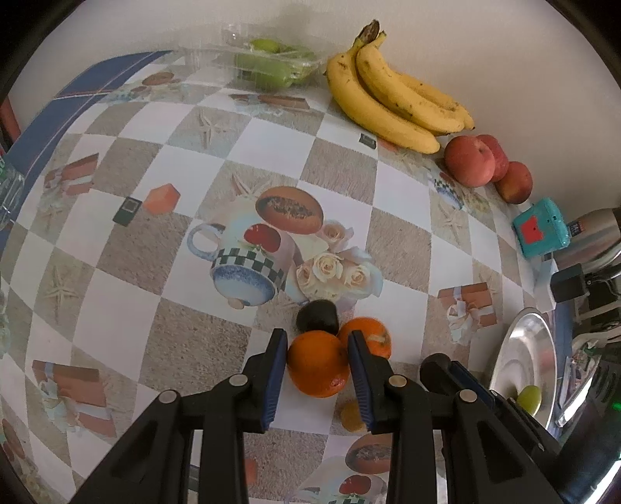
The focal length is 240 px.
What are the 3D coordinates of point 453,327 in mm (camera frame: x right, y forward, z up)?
(128, 188, -50)

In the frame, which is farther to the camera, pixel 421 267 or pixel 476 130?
pixel 476 130

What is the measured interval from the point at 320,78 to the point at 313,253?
0.917 feet

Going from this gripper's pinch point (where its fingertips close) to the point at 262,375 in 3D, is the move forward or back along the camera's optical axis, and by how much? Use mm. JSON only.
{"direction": "back", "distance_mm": 48}

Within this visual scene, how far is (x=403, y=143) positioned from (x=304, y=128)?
0.12 metres

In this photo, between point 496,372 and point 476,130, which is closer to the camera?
point 496,372

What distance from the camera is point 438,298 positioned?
0.629 feet

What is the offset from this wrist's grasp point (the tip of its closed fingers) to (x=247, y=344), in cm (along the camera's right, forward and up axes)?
(-4.2, 1.1, -1.0)

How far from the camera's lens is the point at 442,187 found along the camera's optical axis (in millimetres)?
241

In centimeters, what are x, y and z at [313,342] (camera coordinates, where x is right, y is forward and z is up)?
(0.0, 11.8, -3.5)

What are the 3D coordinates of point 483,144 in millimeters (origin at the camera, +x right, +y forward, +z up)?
(222, 222, 169)

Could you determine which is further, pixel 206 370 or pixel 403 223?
pixel 403 223

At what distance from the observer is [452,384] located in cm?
12.0

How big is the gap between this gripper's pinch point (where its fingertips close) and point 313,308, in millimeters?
17

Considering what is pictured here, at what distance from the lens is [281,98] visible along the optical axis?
22.1cm

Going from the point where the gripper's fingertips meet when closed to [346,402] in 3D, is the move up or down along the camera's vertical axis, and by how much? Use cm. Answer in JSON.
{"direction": "down", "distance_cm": 5.4}

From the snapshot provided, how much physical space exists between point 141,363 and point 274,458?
10.6 cm

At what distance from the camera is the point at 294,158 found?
7.55 inches

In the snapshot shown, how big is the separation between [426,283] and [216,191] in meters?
0.19

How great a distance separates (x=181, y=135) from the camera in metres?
0.17

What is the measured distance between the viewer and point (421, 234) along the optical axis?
0.20 metres

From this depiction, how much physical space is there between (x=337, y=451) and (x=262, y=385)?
0.351 feet

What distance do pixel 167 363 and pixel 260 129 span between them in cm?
20.9

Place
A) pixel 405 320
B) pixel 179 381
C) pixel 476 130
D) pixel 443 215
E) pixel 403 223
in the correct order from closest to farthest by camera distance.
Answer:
pixel 179 381, pixel 405 320, pixel 403 223, pixel 443 215, pixel 476 130

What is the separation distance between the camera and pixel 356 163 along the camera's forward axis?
20.9 cm

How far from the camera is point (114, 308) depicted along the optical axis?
0.392 feet

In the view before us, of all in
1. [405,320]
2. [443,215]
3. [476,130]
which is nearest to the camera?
[405,320]
